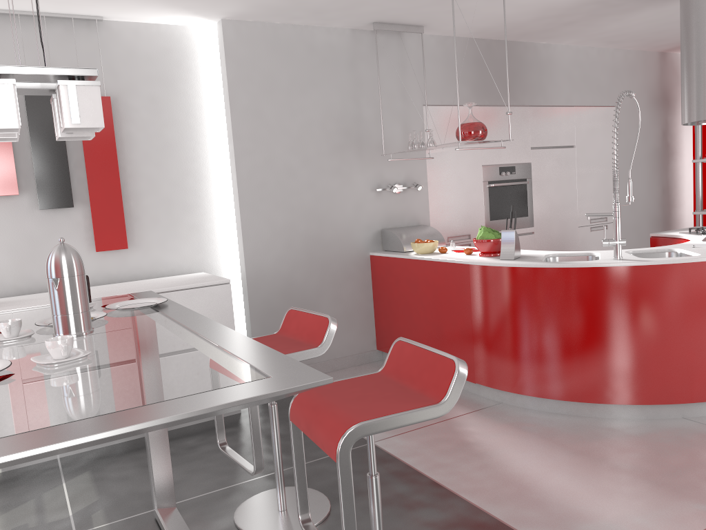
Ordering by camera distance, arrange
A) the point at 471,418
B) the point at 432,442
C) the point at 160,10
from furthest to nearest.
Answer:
the point at 160,10, the point at 471,418, the point at 432,442

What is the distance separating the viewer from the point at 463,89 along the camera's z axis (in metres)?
5.23

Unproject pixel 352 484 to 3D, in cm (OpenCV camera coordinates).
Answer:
(0, 59, 163)

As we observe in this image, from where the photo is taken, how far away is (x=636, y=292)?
3.26 m

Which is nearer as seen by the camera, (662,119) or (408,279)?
(408,279)

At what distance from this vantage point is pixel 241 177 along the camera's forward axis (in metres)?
4.31

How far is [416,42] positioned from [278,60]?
1.24 m

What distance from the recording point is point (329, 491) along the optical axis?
9.24 ft

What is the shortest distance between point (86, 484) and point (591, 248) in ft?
16.4

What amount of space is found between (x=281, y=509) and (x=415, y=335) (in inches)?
79.8

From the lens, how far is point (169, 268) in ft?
14.1

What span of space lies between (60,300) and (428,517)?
1.68 metres

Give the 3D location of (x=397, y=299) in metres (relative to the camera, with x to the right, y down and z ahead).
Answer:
(0.33, 0.26, 4.59)

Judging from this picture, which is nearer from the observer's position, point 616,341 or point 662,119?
point 616,341

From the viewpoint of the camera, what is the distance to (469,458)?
3048 mm

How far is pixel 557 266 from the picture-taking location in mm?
3397

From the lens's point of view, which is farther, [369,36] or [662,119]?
[662,119]

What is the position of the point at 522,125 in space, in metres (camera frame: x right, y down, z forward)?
(1.55, -1.27, 5.59)

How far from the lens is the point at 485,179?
5412mm

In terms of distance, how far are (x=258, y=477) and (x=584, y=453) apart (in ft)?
5.28

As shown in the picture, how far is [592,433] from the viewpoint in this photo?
10.6ft

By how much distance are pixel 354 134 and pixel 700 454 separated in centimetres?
311

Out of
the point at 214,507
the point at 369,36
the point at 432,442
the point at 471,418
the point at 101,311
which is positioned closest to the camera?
the point at 101,311
